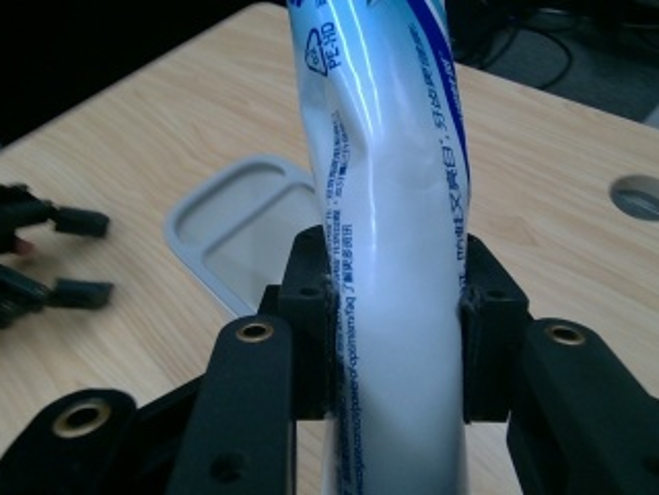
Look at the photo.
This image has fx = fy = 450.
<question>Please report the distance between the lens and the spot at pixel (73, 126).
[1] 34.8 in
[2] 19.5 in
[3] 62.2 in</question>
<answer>[2] 19.5 in</answer>
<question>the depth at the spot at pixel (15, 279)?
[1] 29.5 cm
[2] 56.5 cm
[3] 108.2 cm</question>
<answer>[1] 29.5 cm</answer>
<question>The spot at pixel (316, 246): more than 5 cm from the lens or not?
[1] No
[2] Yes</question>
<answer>[2] Yes</answer>
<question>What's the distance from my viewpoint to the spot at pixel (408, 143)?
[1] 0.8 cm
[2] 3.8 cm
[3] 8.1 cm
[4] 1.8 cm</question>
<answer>[3] 8.1 cm</answer>
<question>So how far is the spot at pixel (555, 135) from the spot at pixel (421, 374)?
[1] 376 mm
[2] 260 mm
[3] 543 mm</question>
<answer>[1] 376 mm</answer>
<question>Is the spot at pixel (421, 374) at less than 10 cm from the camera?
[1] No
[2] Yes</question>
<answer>[2] Yes</answer>
